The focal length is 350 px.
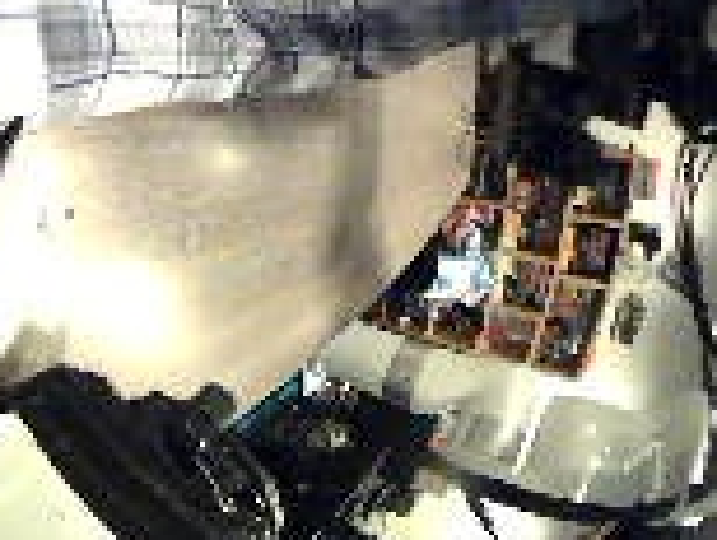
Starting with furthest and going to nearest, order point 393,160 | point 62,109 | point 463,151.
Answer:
point 463,151 > point 393,160 > point 62,109

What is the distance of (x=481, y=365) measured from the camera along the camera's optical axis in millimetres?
494

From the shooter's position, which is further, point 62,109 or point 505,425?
point 505,425

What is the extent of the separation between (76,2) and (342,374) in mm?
536

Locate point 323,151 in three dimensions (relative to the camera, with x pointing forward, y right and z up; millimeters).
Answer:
(296, -27, 101)

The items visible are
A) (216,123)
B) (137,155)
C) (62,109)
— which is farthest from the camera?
(216,123)

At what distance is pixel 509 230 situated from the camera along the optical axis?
230.0cm

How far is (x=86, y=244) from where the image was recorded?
13.4 cm

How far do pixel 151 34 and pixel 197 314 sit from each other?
6.78 inches

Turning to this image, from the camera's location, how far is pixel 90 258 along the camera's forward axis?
0.139 metres

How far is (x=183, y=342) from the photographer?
21.3 centimetres

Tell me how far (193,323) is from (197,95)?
145 mm

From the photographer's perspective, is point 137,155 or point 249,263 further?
point 249,263

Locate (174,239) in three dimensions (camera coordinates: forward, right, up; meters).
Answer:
(0.183, -0.104, 0.015)

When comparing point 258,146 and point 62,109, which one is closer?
point 62,109

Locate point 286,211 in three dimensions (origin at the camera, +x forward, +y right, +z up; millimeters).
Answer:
(271, -55, 45)

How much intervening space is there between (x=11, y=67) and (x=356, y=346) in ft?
1.687

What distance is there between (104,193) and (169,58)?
0.244ft

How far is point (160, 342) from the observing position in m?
0.195

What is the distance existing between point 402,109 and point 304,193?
0.228m

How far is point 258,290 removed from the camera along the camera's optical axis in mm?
266

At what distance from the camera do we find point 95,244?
13.9 cm

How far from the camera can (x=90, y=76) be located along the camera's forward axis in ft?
0.274
